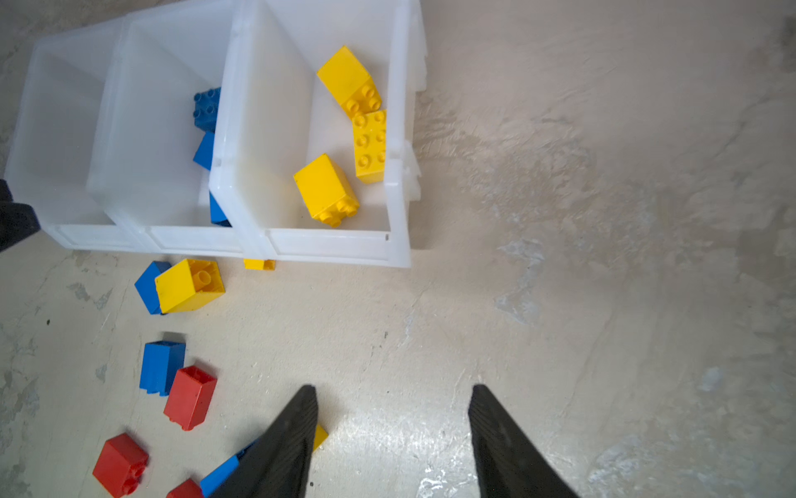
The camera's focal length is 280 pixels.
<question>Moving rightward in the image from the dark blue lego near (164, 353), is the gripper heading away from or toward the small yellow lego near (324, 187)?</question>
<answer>toward</answer>
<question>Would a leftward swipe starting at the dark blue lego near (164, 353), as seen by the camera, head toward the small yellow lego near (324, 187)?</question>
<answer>no</answer>
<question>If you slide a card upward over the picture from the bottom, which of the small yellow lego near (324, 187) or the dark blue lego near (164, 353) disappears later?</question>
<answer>the small yellow lego</answer>
